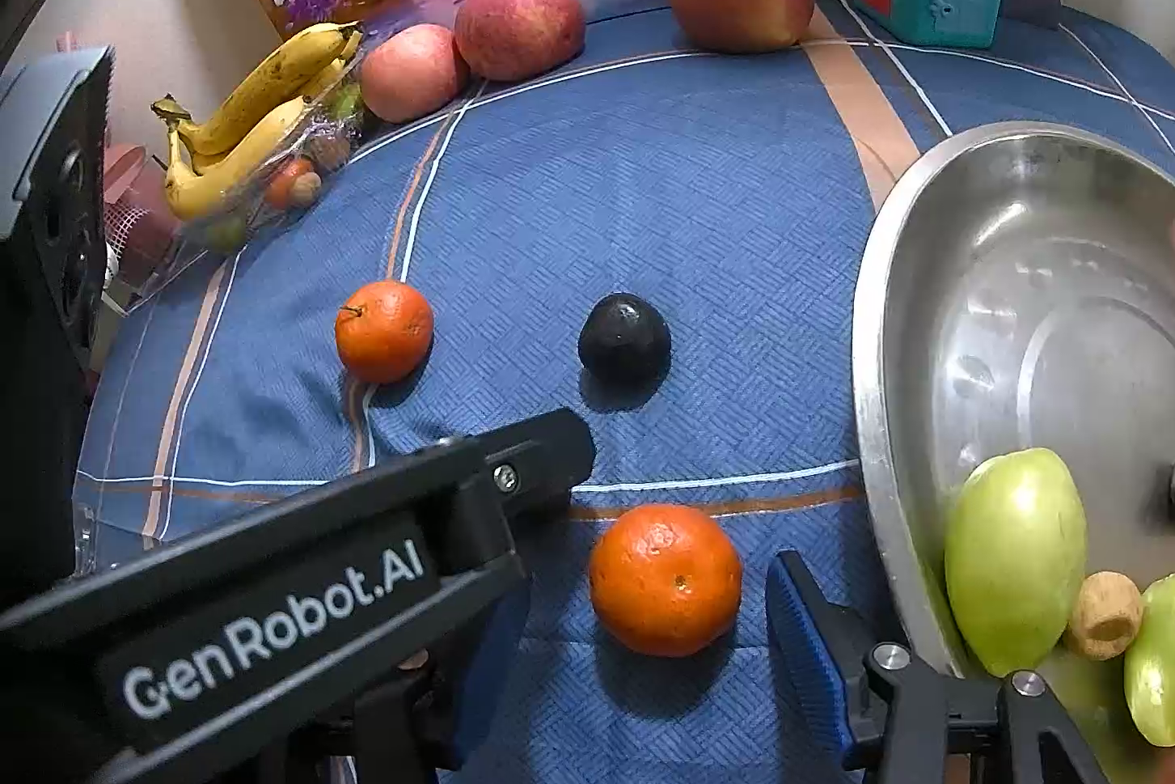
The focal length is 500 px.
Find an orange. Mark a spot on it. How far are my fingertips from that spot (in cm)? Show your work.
Where the fingertips would meet: at (649, 569), depth ≈ 12.9 cm
Orange: at (662, 569), depth ≈ 10.6 cm
Forward = object depth − fingertip depth = 10.6 − 12.9 = -2.3 cm
Right of the fingertips ≈ 0.3 cm
Down from the fingertips ≈ -0.7 cm
Total distance = √(forward² + right² + down²) = √((-2.3)² + 0.3² + (-0.7)²) = 2.4 cm
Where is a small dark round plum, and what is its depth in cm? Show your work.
Pixel: (627, 336)
Edges: (624, 293), (624, 386)
Size in the image = 386 − 293 = 93 px
Actual size ≈ 2.8 cm
Distance from the camera = focal length × actual size / size in the image = 500 × 2.8 / 93 = 15.1 cm
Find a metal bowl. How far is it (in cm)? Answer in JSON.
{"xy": [1044, 295], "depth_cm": 12.8}
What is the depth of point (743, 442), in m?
0.137
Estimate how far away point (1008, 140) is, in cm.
11.5
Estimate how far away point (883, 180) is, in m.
0.148
